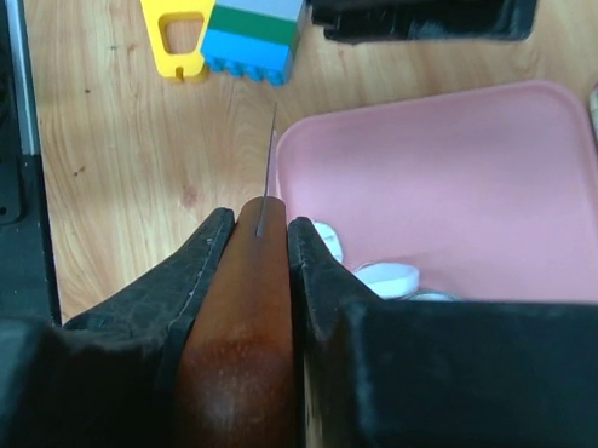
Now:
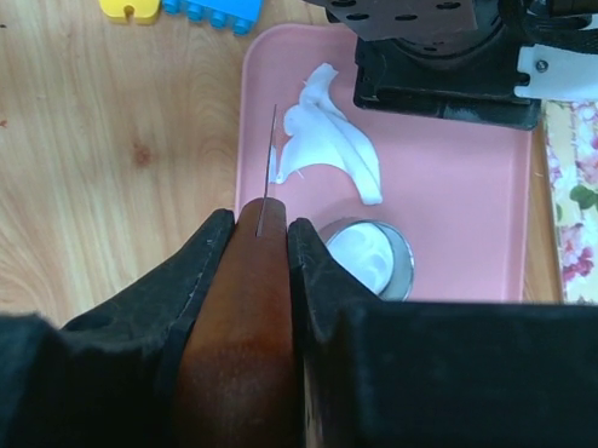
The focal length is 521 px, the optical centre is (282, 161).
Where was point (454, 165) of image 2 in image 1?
[502, 207]
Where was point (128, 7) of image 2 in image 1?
[179, 68]
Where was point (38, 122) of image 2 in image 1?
[108, 168]
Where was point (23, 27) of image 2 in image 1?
[102, 91]
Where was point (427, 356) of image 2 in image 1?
on the gripper
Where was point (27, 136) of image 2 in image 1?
[99, 179]
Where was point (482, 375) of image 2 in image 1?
on the gripper
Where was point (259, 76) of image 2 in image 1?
[295, 123]
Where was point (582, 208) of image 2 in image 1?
out of view
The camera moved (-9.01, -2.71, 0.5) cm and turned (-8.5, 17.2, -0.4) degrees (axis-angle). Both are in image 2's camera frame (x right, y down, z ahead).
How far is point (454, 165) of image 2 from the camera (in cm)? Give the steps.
Same point in image 1: (502, 207)
Lens distortion: small
Without the rotation = (502, 207) rotated by (8.5, -17.2, 0.4) degrees = (333, 129)
Disparity in x = 333 - 454 = -121 px
Pixels from centre = 333 - 282 = 51 px
Depth = (focal length * move right - pixels from centre * move ahead) / disparity = (521 * (-9.01) - 51 * 0.5) / (-121) = (-4694.21 - 25.5) / (-121) = -4719.71 / (-121) = 39.0 cm
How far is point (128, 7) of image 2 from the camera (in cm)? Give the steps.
Same point in image 1: (179, 68)
Lens distortion: small
Without the rotation = (179, 68) rotated by (8.5, -17.2, 0.4) degrees = (-7, -33)
Disparity in x = -7 - 128 = -135 px
Pixels from centre = -7 - 282 = -289 px
Depth = (focal length * move right - pixels from centre * move ahead) / disparity = (521 * (-9.01) - (-289) * 0.5) / (-135) = (-4694.21 - (-144.5)) / (-135) = -4549.71 / (-135) = 33.7 cm
